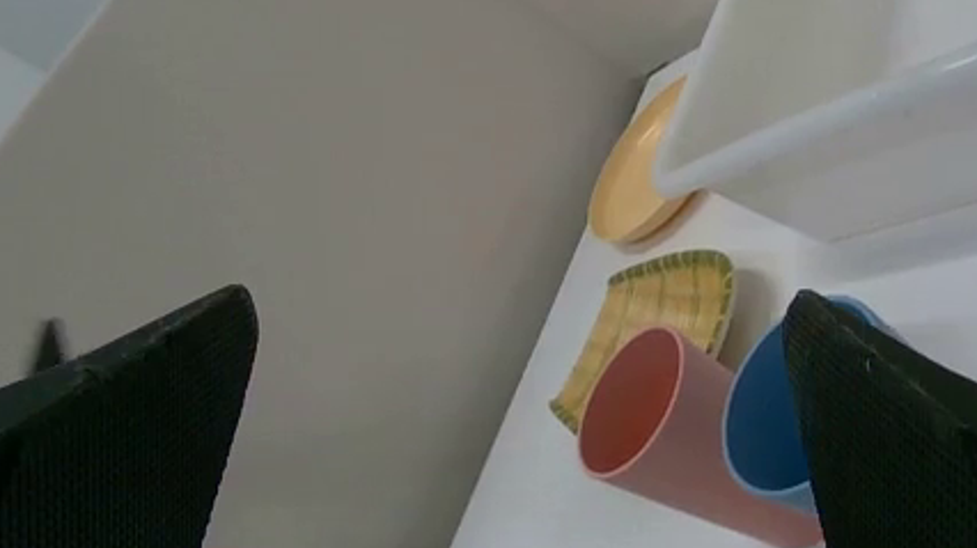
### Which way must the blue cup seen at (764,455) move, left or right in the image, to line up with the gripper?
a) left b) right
a) left

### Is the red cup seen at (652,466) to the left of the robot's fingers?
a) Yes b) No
b) No

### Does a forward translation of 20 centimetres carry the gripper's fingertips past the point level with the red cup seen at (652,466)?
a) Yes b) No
a) Yes

